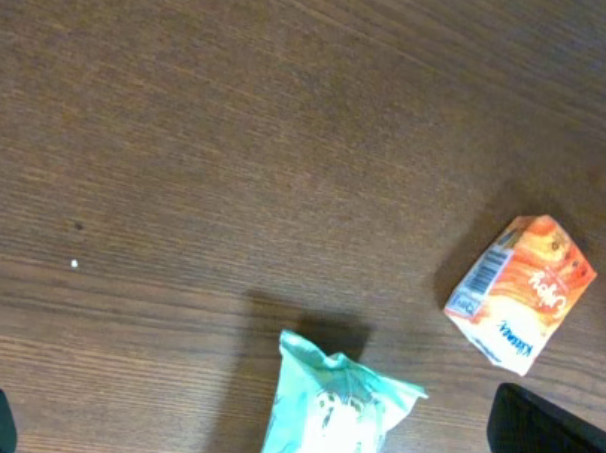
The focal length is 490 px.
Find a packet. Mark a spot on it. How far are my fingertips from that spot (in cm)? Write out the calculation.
Where the fingertips would meet: at (249, 415), depth ≈ 9.5 cm
Packet: at (524, 285), depth ≈ 25.7 cm
Forward = object depth − fingertip depth = 25.7 − 9.5 = 16.2 cm
Right of the fingertips ≈ 14.5 cm
Down from the fingertips ≈ -1.2 cm
Straight-line distance = √(forward² + right² + down²) = √(16.2² + 14.5² + (-1.2)²) = 21.8 cm
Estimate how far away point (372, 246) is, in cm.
25.6
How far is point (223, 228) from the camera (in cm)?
23.1
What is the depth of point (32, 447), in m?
0.22
